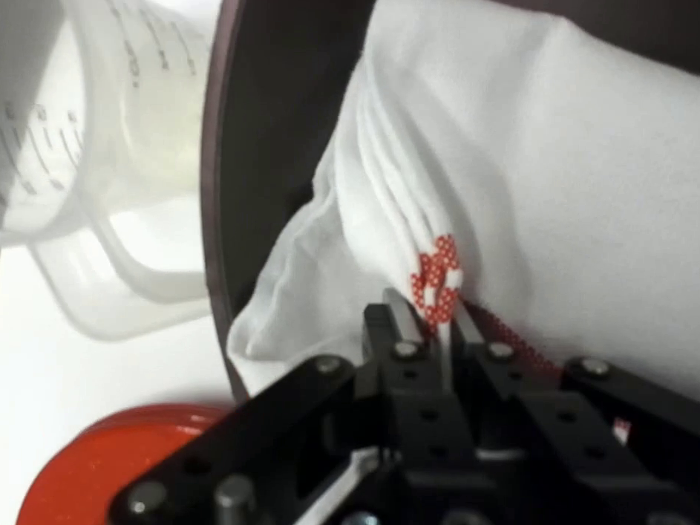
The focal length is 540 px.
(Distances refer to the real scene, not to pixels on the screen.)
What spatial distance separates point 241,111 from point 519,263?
90 mm

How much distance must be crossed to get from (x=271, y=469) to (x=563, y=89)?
0.119 meters

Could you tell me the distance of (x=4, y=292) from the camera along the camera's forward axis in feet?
0.948

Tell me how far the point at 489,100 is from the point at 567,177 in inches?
1.16

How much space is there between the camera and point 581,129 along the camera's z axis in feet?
0.478

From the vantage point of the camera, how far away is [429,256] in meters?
0.150

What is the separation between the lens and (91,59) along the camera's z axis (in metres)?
0.138

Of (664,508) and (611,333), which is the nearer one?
(664,508)

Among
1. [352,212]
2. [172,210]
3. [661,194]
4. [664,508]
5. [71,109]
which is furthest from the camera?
[172,210]

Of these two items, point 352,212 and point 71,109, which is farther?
point 71,109

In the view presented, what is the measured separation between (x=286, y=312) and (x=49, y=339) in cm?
18.2

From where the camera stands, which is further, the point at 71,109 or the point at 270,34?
the point at 71,109

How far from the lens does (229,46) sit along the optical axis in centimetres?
14.6

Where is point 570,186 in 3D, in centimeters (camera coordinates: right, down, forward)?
(5.8, -2.0, 14.7)

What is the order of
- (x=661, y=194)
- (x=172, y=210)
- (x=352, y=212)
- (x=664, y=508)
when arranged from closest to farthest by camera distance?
(x=664, y=508), (x=661, y=194), (x=352, y=212), (x=172, y=210)

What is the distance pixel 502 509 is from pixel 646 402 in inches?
2.18

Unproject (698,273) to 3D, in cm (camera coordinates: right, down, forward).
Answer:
(8.6, 0.3, 13.9)

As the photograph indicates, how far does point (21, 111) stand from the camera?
187 mm

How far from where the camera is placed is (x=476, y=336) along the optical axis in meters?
0.141

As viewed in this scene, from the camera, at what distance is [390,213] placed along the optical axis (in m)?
0.155

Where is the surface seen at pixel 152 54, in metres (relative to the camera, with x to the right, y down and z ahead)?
(-0.060, -0.063, 0.163)

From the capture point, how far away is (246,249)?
17.1cm

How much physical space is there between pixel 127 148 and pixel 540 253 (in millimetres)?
119
